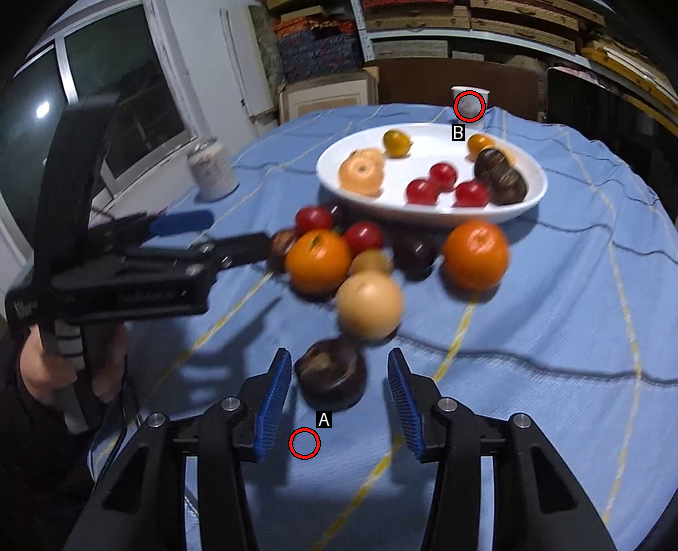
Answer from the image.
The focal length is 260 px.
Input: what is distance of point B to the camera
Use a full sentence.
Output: Point B sits 13.9 inches from the camera.
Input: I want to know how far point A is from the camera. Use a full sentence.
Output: From the viewpoint of this photo, point A is 4.9 inches away.
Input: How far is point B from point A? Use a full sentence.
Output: The Euclidean distance from point B to point A measures 21.6 inches.
